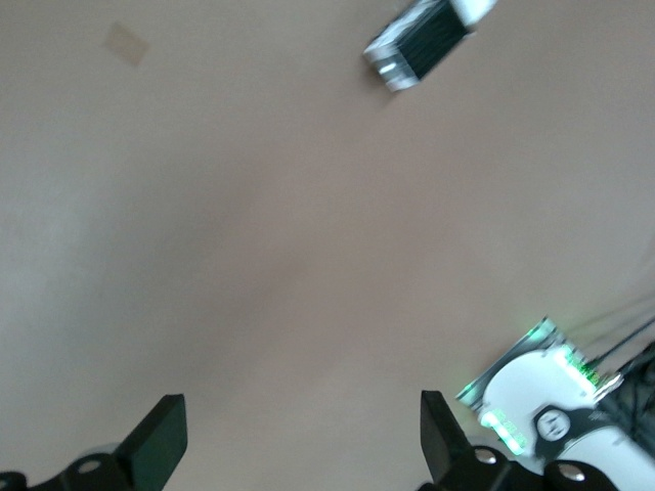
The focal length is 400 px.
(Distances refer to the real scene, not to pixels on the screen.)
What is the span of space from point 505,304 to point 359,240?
0.26 metres

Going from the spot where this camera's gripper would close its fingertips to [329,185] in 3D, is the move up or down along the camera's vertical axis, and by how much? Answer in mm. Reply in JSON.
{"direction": "up", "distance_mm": 132}

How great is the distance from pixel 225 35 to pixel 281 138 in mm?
102

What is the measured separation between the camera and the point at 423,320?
0.55 metres

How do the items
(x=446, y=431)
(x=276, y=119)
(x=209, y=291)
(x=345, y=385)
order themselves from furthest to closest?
1. (x=345, y=385)
2. (x=209, y=291)
3. (x=276, y=119)
4. (x=446, y=431)

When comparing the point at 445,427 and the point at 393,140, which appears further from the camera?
the point at 393,140

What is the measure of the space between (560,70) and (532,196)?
0.488 ft

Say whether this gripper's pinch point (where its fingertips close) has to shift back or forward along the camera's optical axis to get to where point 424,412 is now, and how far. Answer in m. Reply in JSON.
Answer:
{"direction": "back", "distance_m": 0.024}

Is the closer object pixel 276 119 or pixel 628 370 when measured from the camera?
pixel 276 119

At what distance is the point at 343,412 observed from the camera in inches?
23.36

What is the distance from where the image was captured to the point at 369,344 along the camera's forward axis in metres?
0.55

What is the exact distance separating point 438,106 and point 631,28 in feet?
0.78

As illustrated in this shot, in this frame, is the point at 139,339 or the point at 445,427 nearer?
the point at 445,427

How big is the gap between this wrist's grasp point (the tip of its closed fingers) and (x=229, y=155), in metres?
0.29

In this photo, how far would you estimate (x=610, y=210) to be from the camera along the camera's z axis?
549 millimetres

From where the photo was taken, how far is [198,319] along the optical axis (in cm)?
46.4

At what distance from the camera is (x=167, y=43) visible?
1.112ft

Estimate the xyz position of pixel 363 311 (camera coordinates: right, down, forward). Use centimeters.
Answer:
(4.3, 8.0, 51.9)

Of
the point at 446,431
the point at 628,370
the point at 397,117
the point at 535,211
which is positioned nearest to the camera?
the point at 446,431

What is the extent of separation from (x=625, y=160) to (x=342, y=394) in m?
0.50

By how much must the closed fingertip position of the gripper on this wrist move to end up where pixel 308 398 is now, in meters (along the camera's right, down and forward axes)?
(-0.021, 0.149, 0.399)

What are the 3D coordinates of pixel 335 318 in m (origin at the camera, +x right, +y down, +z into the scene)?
(0.006, 0.089, 0.512)

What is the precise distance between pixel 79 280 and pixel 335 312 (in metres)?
0.29

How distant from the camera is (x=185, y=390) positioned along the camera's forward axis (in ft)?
1.65

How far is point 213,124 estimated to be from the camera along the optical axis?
0.38m

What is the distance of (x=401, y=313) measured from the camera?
1.760 feet

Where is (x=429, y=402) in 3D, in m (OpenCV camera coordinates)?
(0.035, 0.054, 0.139)
